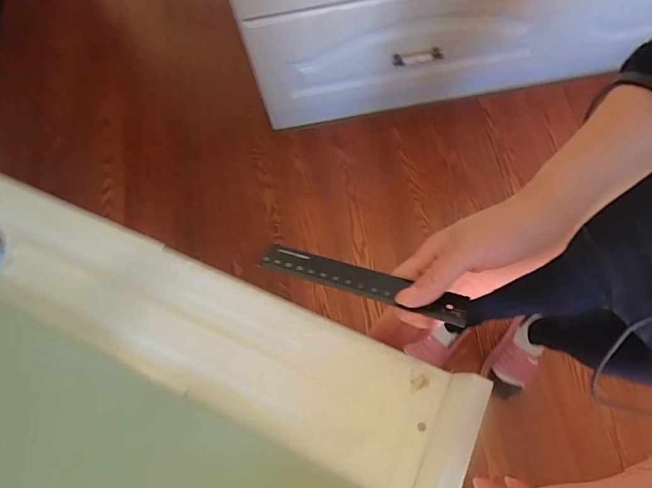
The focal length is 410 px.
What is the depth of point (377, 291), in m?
0.300
